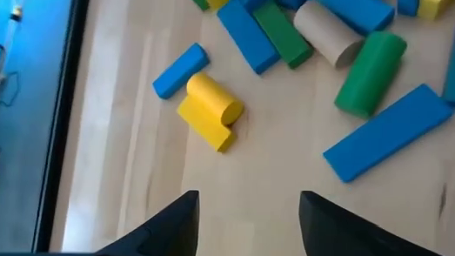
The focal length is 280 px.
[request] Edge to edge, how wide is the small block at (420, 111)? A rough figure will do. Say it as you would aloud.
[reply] Three centimetres.
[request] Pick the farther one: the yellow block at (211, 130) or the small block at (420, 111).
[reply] The yellow block.
